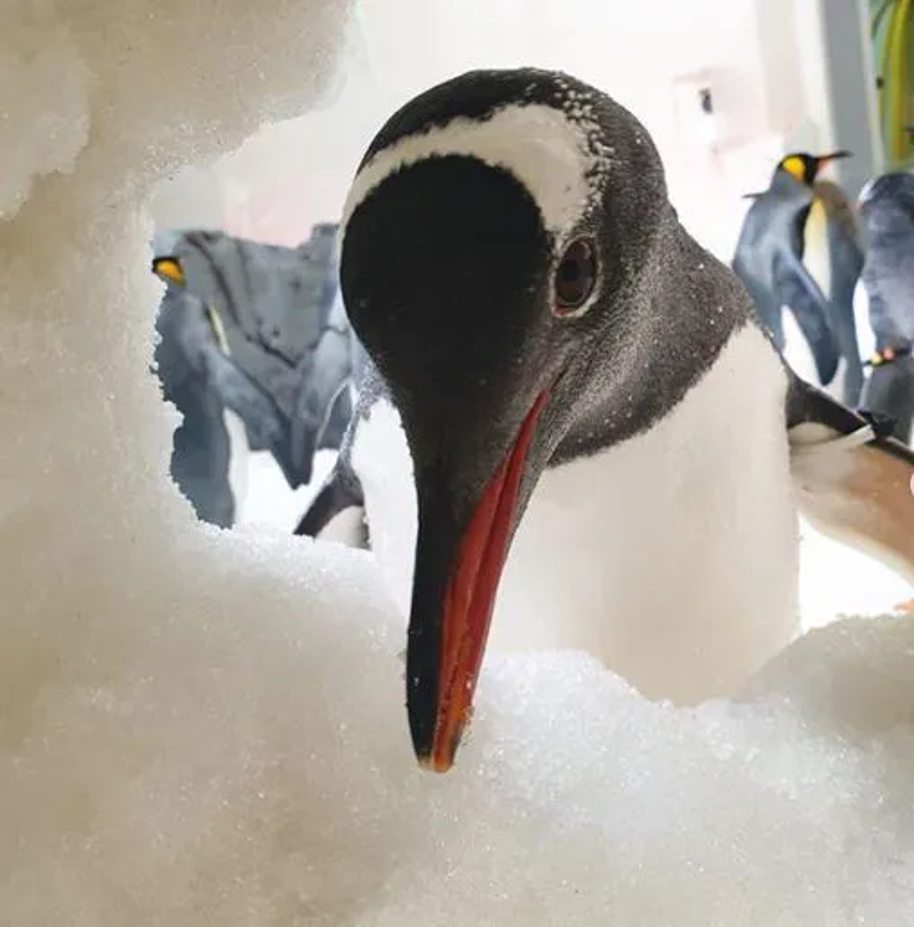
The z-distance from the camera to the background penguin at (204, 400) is 478 centimetres.
